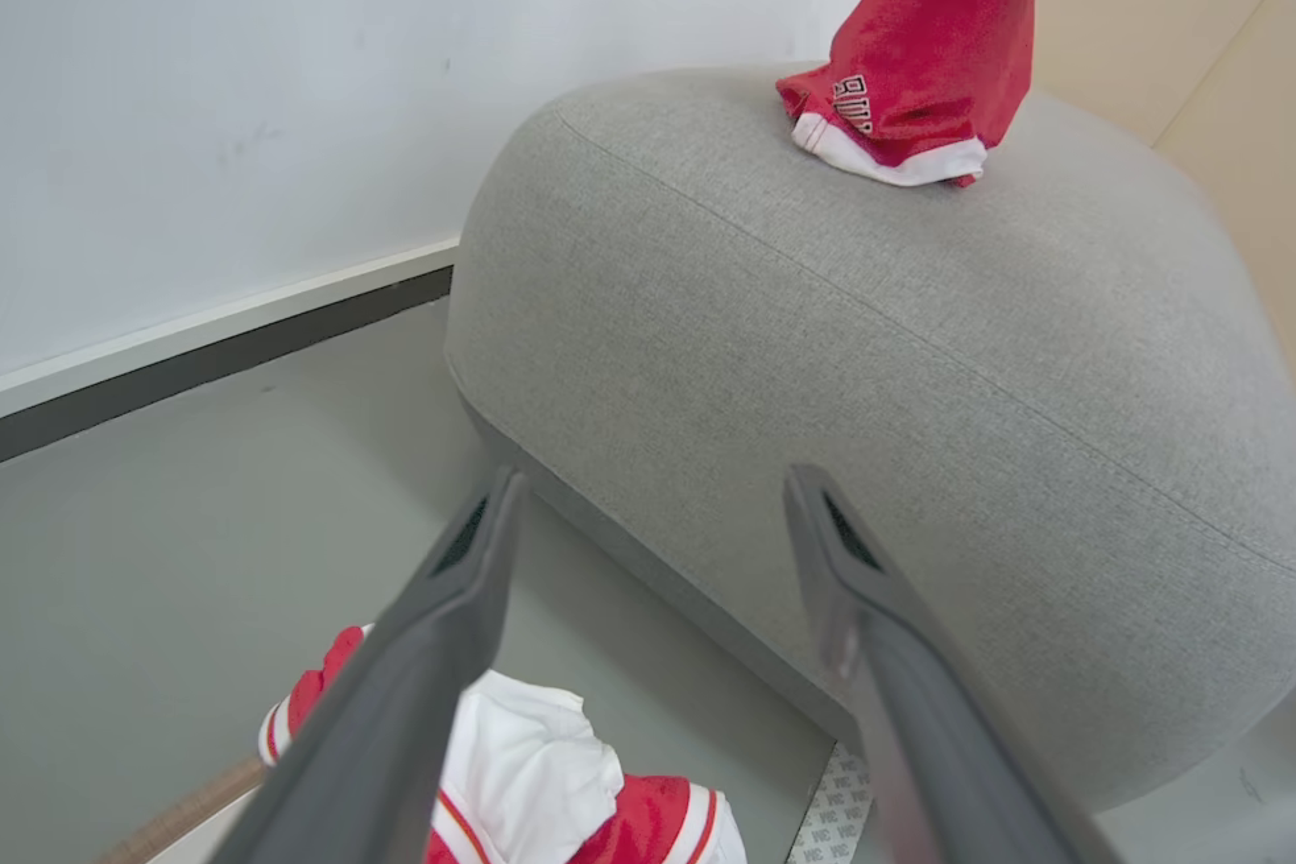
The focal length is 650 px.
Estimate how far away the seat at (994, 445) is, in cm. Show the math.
Physical span ≈ 51.4 cm
Edge pixels: (563, 96), (1292, 686)
Apparent span = √((1292 - 563)² + (686 - 96)²) = 938 px
Depth = focal length · physical span / apparent span = 650 · 51.4 / 938 = 35.6 cm
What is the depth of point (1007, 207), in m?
0.404
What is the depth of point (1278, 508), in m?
0.301
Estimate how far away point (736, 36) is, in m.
0.944
